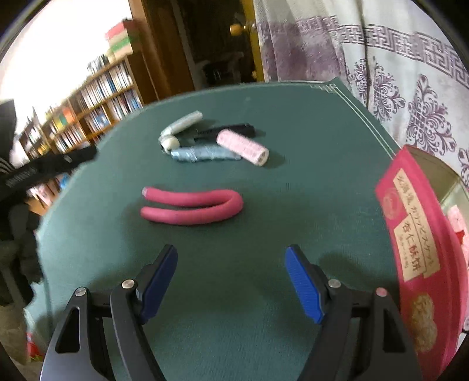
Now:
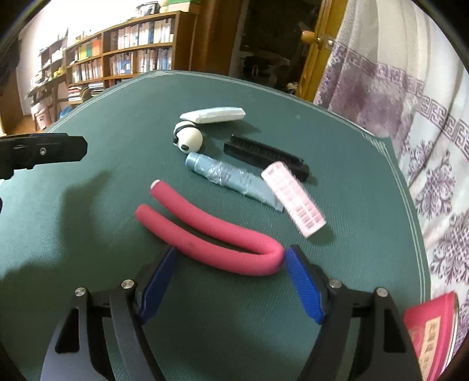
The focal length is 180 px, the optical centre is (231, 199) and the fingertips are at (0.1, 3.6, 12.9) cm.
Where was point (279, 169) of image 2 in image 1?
[227, 134]
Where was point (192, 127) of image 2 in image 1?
[169, 137]
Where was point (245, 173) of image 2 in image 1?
[209, 147]
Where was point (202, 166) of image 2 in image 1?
[182, 155]
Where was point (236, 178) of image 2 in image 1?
[204, 152]
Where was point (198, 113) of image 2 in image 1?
[170, 127]
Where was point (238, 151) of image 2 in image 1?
[203, 138]
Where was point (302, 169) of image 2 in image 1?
[246, 129]
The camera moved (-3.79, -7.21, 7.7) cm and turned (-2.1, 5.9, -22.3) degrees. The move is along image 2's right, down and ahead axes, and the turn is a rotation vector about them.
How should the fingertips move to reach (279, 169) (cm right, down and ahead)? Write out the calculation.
Same point in image 1: (227, 134)
Lens distortion: small
Corrected for the turn = (227, 134) rotated by (2.1, -5.9, 22.3) degrees = (235, 126)
Parallax in x = 235 - 279 = -44 px
Pixels from centre = 235 - 231 = 4 px
Depth = (focal length * move right - pixels from centre * move ahead) / parallax = (180 * (-3.79) - 4 * 7.7) / (-44) = (-682.2 - 30.8) / (-44) = -713 / (-44) = 16.2 cm
Right of the camera ~ 4.5 cm
Down from the camera ~ -2.8 cm
Offset = (right, down, depth) - fingertips = (4.5, -2.8, 16.2) - (0.1, 3.6, 12.9) = (4.4, -6.4, 3.3) cm
Between the fingers? no
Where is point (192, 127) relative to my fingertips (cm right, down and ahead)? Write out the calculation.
Same point in image 1: (169, 137)
Lens distortion: too large to triangulate
Depth ~ 19.3 cm
Right of the camera ~ -4.5 cm
Down from the camera ~ -8.3 cm
Offset = (right, down, depth) - fingertips = (-4.5, -8.3, 19.3) - (0.1, 3.6, 12.9) = (-4.6, -11.9, 6.4) cm
Between the fingers? no
